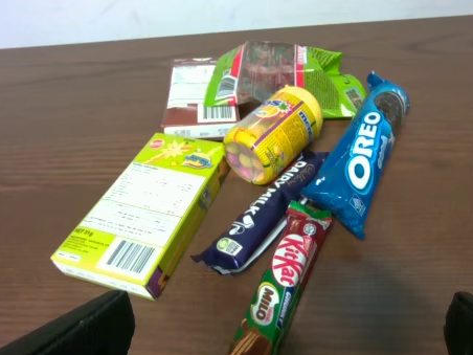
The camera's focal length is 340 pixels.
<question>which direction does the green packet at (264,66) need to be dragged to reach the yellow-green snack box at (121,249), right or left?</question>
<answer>left</answer>
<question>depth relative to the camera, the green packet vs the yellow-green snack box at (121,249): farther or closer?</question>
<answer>farther</answer>
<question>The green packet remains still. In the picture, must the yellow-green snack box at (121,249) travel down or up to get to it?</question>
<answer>up</answer>
